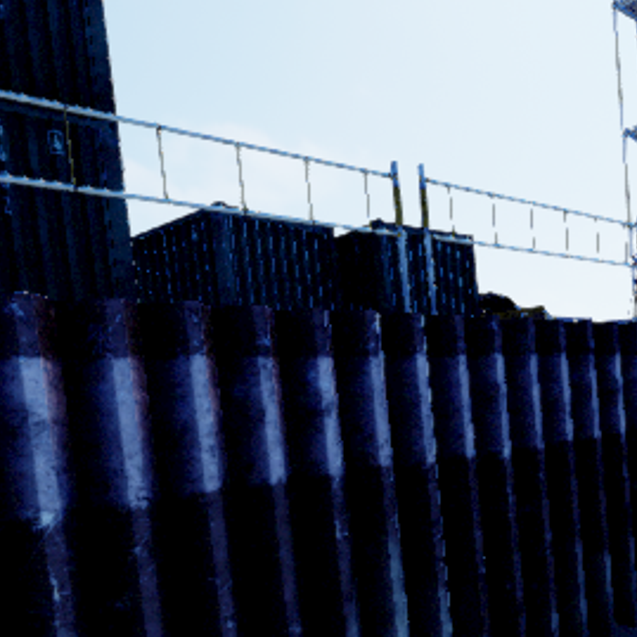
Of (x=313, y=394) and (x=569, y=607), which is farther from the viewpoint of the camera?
(x=569, y=607)

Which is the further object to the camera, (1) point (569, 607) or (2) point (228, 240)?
(2) point (228, 240)

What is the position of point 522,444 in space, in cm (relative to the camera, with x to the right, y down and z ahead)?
(196, 120, 701)

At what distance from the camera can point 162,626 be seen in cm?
458

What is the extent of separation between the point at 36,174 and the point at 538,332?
5.31 metres

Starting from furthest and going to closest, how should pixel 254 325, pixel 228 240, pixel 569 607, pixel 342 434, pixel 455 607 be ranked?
pixel 228 240, pixel 569 607, pixel 455 607, pixel 342 434, pixel 254 325

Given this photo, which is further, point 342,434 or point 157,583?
point 342,434

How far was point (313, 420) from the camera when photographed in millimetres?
5588

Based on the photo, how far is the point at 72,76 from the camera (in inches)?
417

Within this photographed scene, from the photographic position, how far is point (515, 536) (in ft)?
21.7

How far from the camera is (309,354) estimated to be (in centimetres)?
566

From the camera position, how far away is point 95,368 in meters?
4.76

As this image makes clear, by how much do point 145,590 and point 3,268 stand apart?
15.3 ft

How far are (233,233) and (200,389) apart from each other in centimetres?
747

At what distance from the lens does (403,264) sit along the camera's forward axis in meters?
6.99

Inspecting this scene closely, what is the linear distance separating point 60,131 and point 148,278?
474 cm

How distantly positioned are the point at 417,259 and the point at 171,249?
13.9 feet

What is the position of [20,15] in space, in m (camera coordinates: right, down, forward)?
(-3.35, -3.34, 10.38)

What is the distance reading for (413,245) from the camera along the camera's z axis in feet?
46.3

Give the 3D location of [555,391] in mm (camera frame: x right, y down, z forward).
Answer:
(2385, 736, 7375)

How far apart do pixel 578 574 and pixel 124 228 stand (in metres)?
6.12

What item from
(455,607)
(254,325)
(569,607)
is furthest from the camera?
(569,607)

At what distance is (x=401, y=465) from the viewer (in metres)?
6.13
